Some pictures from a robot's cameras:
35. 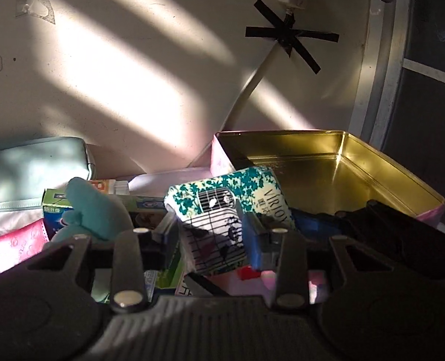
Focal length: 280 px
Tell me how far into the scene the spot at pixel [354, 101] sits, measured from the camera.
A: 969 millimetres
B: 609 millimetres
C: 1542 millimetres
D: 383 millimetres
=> B
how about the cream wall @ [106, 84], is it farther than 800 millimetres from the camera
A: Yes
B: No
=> B
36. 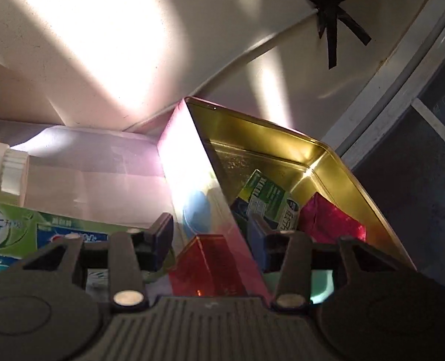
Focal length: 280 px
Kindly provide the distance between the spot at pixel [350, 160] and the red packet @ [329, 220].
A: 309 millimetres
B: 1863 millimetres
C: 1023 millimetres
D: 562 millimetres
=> A
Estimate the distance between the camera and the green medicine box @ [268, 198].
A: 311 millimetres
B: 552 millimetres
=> A
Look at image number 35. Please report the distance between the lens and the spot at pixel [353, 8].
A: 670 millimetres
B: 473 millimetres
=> B
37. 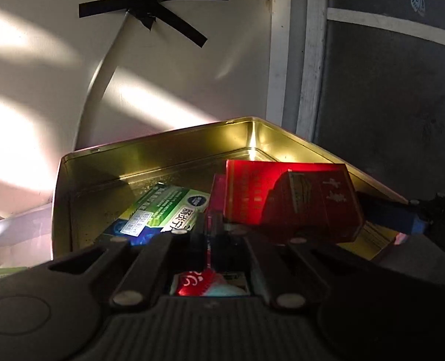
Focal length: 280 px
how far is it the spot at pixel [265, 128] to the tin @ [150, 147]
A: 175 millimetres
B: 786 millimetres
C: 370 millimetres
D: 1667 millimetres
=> A
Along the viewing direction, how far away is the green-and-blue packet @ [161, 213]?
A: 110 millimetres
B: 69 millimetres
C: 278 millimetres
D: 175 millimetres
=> C
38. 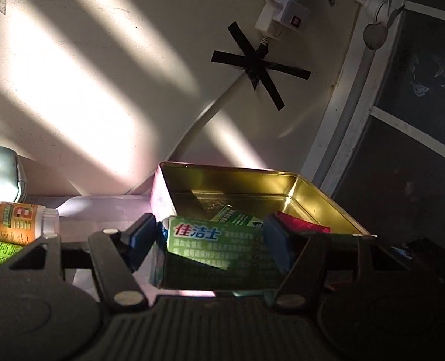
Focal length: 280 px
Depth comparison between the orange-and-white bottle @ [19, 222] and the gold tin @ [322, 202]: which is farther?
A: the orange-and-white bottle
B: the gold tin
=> B
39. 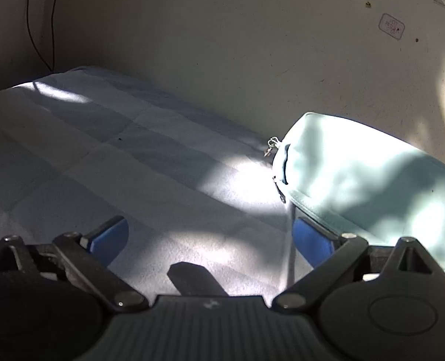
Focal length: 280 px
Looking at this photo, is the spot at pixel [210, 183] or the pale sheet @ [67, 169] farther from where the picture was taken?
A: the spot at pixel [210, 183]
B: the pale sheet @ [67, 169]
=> A
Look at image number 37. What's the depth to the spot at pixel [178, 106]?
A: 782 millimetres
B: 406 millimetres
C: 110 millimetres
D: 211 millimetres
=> B
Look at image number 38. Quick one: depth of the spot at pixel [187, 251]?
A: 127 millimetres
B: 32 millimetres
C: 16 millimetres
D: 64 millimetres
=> A
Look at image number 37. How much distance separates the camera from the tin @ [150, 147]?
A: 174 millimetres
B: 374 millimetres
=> B
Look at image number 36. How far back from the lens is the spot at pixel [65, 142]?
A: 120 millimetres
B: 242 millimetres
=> B
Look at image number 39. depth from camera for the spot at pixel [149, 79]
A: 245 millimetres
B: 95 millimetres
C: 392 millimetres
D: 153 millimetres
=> C
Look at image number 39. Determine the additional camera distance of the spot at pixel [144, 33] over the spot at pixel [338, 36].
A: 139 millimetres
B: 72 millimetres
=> B
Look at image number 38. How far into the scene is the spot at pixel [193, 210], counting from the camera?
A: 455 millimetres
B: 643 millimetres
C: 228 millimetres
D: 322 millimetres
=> A
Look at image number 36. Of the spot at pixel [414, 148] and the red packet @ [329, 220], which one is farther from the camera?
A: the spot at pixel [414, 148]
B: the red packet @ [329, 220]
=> A
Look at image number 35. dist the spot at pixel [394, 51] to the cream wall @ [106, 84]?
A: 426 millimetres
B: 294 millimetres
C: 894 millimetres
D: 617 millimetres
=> D
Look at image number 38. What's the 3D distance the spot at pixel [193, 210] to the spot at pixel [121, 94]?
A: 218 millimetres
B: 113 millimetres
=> A
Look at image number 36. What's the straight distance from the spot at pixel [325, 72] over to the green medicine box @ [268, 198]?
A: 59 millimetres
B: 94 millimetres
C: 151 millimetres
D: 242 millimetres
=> D
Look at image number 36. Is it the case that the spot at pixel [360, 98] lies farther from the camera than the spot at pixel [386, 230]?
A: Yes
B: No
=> A
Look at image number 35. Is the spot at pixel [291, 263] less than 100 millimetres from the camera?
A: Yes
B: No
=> A
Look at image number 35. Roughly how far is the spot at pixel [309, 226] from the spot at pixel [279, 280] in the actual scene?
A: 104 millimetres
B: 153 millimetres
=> A
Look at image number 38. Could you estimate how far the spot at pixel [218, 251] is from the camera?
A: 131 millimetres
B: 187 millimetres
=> A
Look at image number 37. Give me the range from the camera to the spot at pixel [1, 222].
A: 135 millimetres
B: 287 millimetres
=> B
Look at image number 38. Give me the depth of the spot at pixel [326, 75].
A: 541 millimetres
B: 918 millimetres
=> A
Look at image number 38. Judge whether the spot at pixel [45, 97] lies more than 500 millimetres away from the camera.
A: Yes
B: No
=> B
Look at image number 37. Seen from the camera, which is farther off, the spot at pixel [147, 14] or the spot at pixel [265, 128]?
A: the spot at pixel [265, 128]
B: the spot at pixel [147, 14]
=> A
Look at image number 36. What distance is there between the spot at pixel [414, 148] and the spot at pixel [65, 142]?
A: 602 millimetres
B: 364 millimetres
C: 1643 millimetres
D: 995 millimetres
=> A
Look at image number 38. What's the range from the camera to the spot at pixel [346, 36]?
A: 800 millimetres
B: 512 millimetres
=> B
